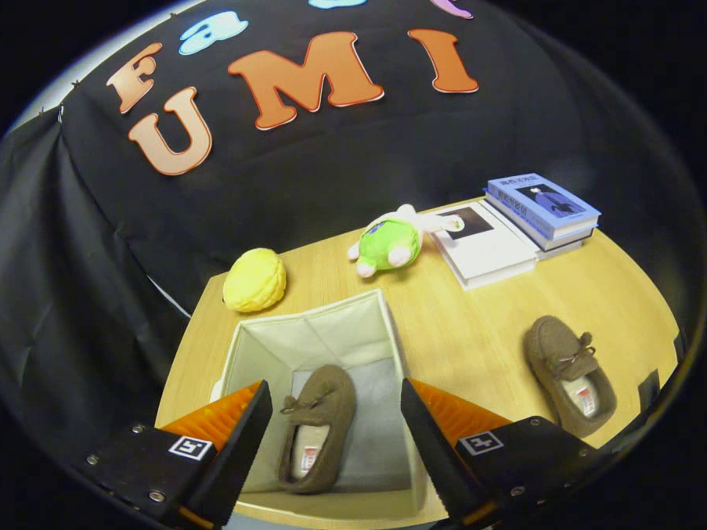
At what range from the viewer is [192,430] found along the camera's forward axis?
7.0cm

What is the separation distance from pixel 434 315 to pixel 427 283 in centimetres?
8.3

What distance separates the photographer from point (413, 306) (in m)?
0.439

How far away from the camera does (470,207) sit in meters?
0.593

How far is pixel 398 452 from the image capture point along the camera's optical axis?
0.237 metres

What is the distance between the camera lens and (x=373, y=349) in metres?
0.335

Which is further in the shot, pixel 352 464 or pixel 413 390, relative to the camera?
pixel 352 464

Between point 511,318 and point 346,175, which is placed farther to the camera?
point 346,175

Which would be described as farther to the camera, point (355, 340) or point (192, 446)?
point (355, 340)

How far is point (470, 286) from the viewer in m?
0.430

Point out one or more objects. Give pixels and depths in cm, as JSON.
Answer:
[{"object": "box", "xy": [265, 340], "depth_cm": 31.2}, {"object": "table", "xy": [477, 333], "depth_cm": 35.6}]

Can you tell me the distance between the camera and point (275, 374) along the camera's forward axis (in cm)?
32.3

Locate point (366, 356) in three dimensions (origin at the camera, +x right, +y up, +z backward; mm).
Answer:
(20, -150, -346)

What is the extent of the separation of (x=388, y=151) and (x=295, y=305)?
51.7 cm

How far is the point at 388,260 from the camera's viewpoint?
0.442m

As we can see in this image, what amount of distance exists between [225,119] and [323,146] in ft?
0.953

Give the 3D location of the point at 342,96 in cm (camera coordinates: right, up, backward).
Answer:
(-1.7, 49.6, -52.1)

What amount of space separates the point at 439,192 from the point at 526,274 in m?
0.416
